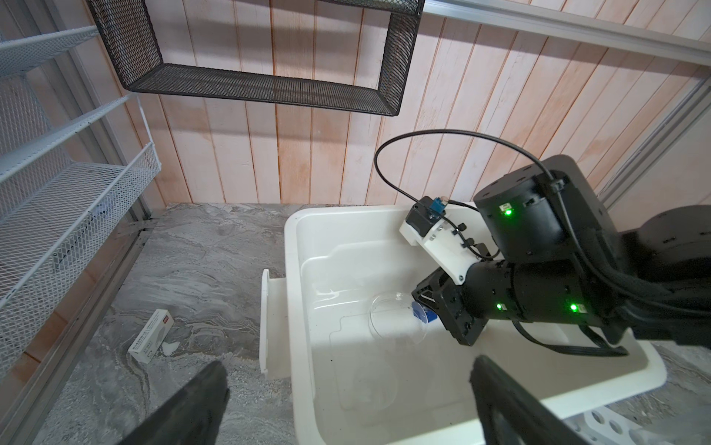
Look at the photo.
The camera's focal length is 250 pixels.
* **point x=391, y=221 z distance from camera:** 33.7 cm
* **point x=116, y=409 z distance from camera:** 28.5 cm
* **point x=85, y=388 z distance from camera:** 29.5 cm
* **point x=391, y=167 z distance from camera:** 57.1 cm
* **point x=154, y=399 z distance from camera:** 29.6 cm
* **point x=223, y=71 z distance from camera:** 36.2 cm
